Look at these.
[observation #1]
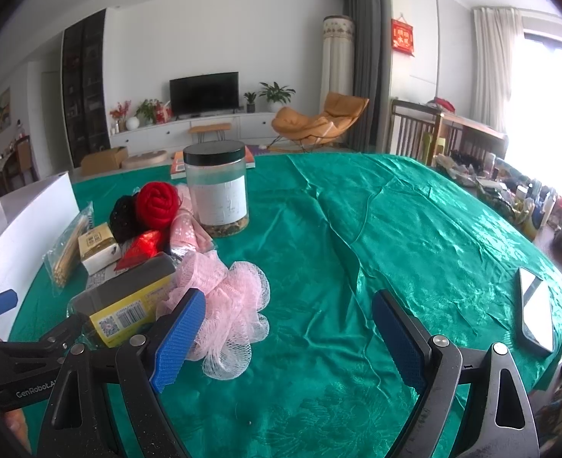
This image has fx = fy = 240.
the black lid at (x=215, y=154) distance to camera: 25.8 cm
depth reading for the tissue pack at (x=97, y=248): 22.6 cm
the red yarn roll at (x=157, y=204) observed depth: 25.7 cm
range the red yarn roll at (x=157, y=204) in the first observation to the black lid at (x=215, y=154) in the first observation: 9.3 cm
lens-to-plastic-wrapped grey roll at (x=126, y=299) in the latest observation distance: 15.7 cm
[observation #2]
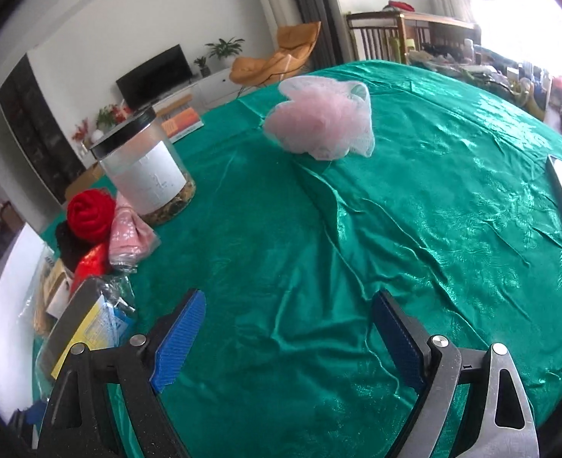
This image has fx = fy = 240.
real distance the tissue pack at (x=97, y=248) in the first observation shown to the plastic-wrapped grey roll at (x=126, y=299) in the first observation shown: 12.6 cm
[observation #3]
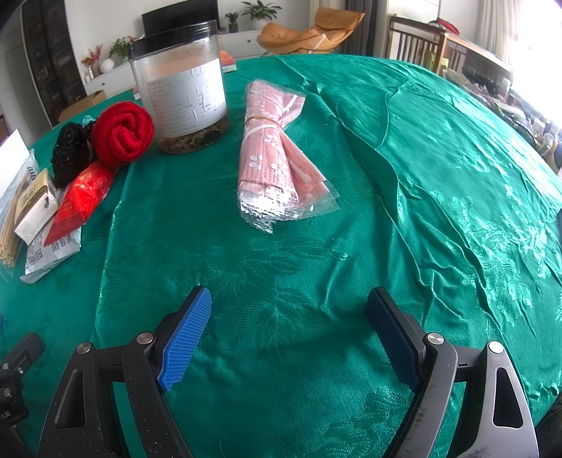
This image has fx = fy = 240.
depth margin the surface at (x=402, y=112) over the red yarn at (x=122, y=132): 10.3 cm
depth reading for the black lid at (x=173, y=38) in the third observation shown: 12.1 cm
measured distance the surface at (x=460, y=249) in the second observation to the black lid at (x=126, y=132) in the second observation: 30.3 cm
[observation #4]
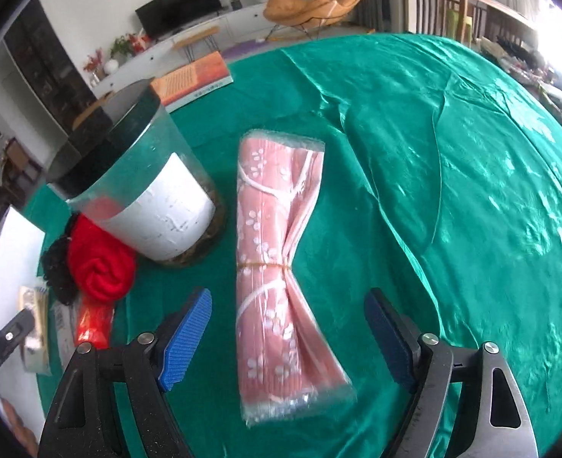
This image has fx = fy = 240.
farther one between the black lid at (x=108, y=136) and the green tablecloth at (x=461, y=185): the green tablecloth
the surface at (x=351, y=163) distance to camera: 17.4 cm
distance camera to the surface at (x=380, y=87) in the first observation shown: 205.9 cm
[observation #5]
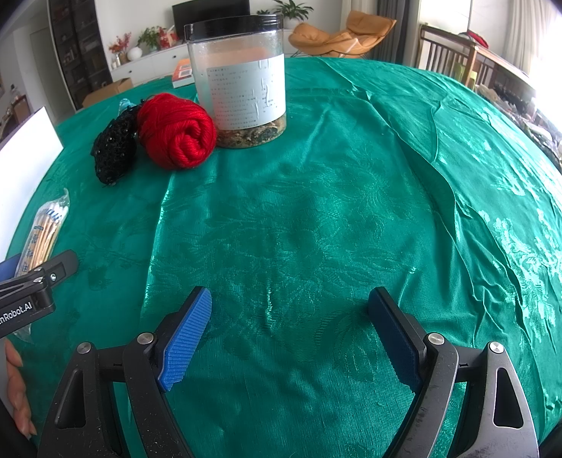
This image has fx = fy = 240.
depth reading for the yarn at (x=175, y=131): 15.3 cm
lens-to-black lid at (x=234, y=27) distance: 12.0 cm
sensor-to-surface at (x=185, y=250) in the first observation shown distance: 26.2 cm
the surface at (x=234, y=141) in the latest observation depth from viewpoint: 19.7 cm
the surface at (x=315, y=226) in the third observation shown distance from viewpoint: 14.7 cm
